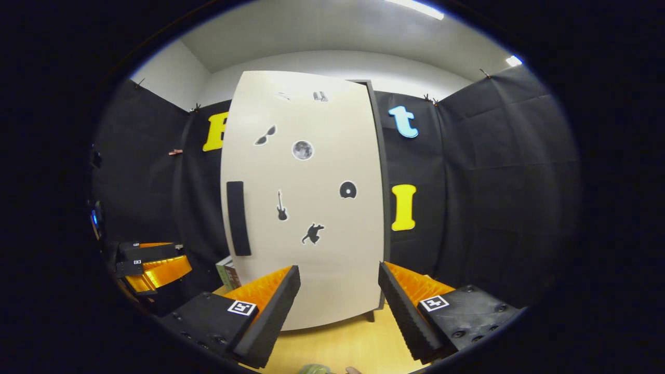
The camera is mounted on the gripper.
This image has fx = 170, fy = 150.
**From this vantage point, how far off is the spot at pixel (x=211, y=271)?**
Around 83.8 cm.

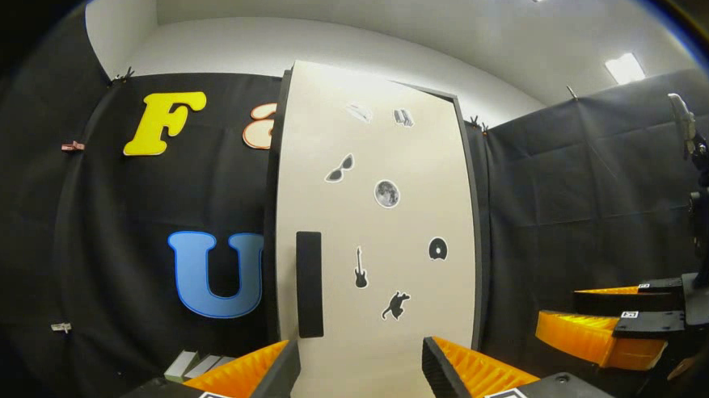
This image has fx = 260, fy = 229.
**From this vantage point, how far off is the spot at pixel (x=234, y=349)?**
Around 62.9 cm.

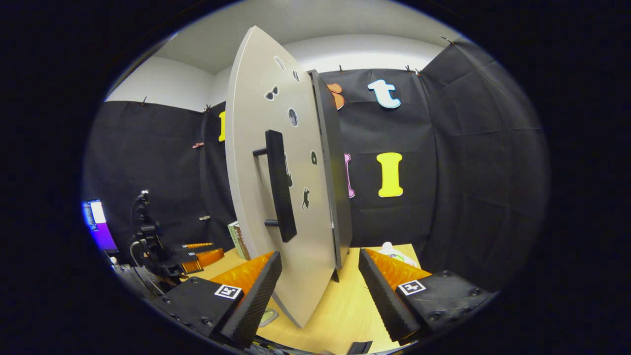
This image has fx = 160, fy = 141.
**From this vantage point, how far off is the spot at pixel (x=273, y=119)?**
Around 23.7 cm.

